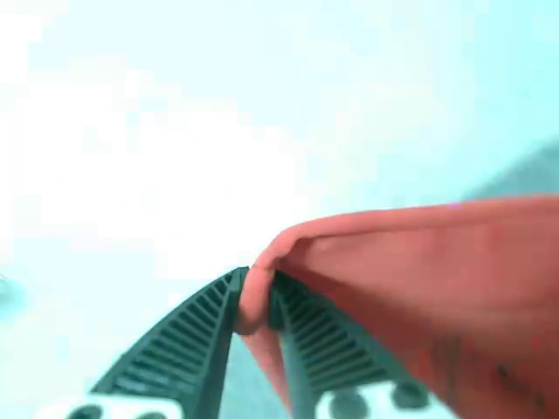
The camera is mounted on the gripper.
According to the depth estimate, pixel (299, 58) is 48.4 cm from the camera.
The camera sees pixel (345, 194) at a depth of 54.2 cm.
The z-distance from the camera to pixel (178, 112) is 48.1 cm.
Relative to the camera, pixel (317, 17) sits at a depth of 47.9 cm.
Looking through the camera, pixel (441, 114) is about 51.4 cm away.
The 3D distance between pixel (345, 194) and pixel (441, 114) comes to 16.0 cm.
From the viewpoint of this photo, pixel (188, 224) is 52.4 cm away.
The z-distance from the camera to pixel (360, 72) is 48.2 cm.
